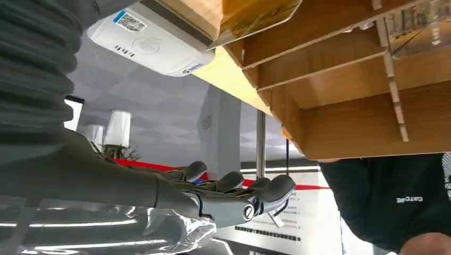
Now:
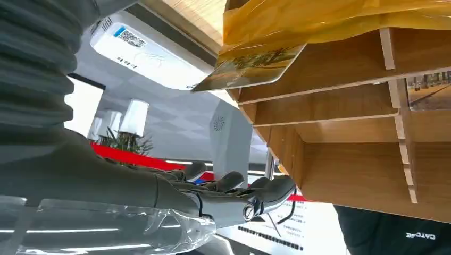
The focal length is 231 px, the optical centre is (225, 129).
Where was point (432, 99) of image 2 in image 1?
[410, 45]
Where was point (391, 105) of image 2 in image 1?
[380, 44]
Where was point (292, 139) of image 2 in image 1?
[290, 105]
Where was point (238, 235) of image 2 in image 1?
[236, 235]
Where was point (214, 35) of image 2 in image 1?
[208, 15]
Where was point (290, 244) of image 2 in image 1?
[287, 237]
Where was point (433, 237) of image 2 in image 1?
[421, 199]
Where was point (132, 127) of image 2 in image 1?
[117, 139]
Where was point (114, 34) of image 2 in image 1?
[114, 20]
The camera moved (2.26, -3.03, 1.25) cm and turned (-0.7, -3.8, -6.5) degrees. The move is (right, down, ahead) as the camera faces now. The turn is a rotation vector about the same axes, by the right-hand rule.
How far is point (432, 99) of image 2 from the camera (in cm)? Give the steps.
Same point in image 1: (410, 45)
Lens distortion: small
Corrected for the turn = (410, 45) rotated by (0.7, 3.8, 6.5) degrees = (447, 60)
Parallax in y = 60 - 99 = -39 px
Pixels from centre = 60 - 129 = -69 px
Depth = (focal length * move down - pixels from centre * move ahead) / parallax = (231 * (-3.03) - (-69) * 1.25) / (-39) = (-699.93 - (-86.25)) / (-39) = -613.68 / (-39) = 15.7 cm
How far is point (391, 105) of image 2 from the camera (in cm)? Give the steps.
Same point in image 1: (380, 44)
Lens distortion: small
Corrected for the turn = (380, 44) rotated by (0.7, 3.8, 6.5) degrees = (413, 56)
Parallax in y = 56 - 105 = -49 px
Pixels from centre = 56 - 129 = -73 px
Depth = (focal length * move down - pixels from centre * move ahead) / parallax = (231 * (-3.03) - (-73) * 1.25) / (-49) = (-699.93 - (-91.25)) / (-49) = -608.68 / (-49) = 12.4 cm
